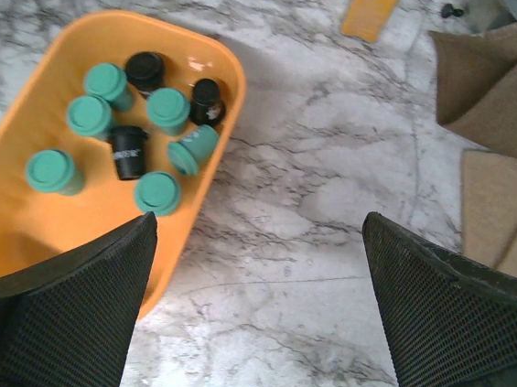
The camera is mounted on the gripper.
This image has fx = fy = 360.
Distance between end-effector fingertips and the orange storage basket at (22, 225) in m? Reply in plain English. Straight-line range from the fingertips to the orange storage basket: 0.257m.
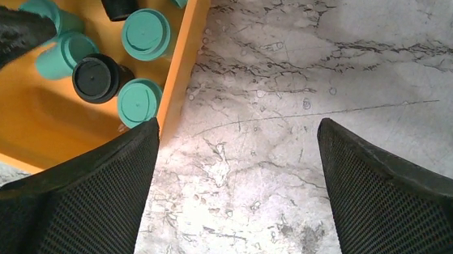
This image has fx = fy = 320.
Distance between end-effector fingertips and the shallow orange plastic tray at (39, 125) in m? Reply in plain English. Straight-line range from the fingertips to the shallow orange plastic tray: 0.200m.
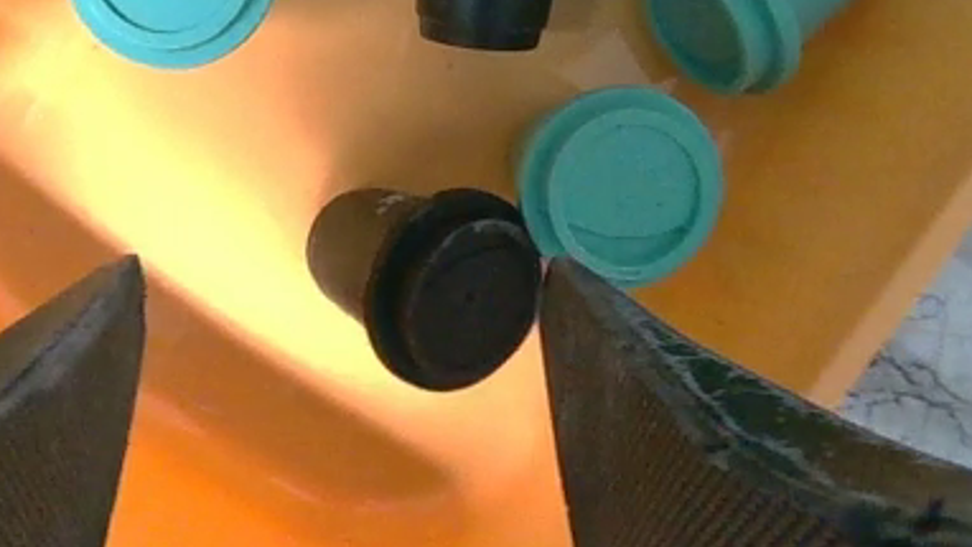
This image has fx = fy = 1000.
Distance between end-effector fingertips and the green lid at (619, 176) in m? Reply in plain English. Straight-line range from the fingertips to the green lid at (619, 176): 0.061m.
